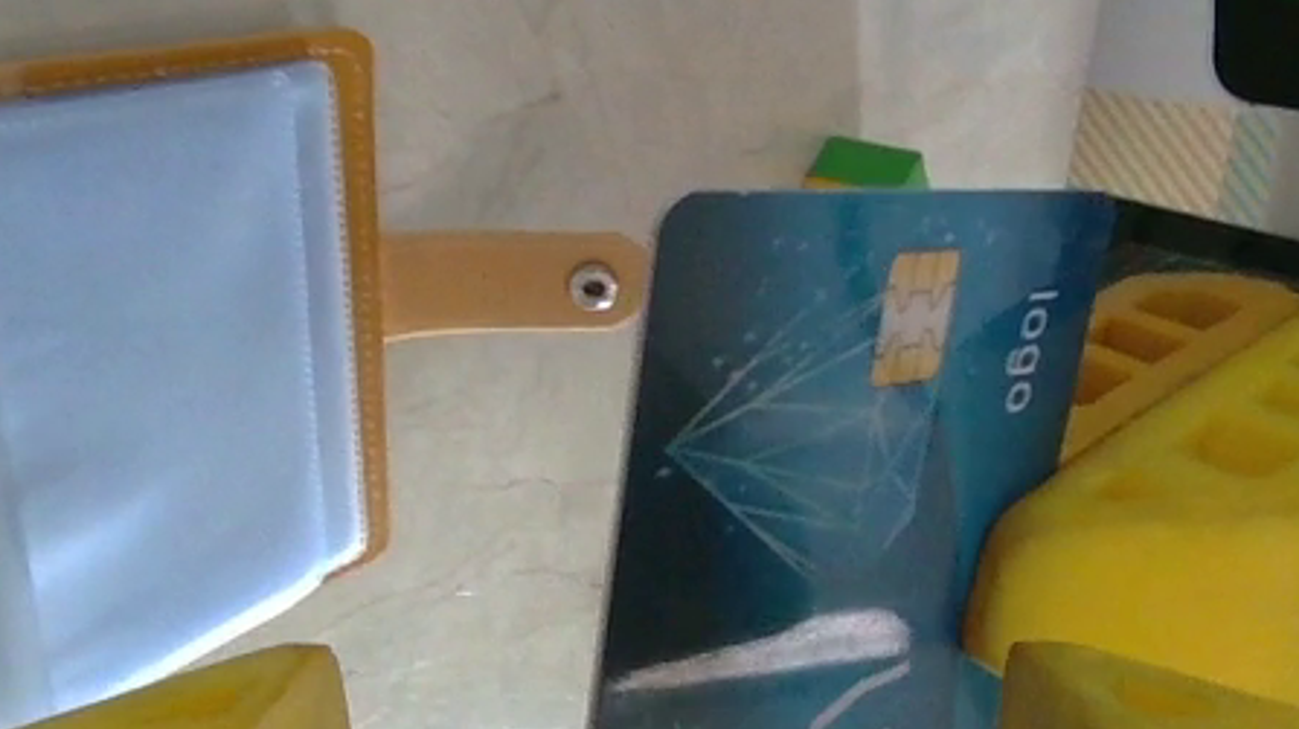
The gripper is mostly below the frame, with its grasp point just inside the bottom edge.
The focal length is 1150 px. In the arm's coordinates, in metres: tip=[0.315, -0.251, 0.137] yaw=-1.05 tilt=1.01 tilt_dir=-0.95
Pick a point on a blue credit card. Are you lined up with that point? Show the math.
Blue credit card: pixel (838, 561)
Spot straight below the gripper: (670, 705)
Error right in the image ≈ 0.011 m
Error up in the image ≈ 0.010 m
Image right, in the arm's axes = (cos(yaw), sin(yaw)) = (cos(-1.05), sin(-1.05)) = (0.498, -0.867)
Image up, in the arm's axes = (-sin(yaw), cos(yaw)) = (0.867, 0.498)
Move = error right × image right + error up × image up = 0.011 × (0.498, -0.867) + 0.010 × (0.867, 0.498) = (0.014, -0.005) m
New position = tip + move = (0.315, -0.251) + (0.014, -0.005) = (0.329, -0.256) m
Length of the move = √(0.014² + (-0.005)²) = 0.015 m
Lined up (within 0.02 m)? 0.015 < 0.02, so yes
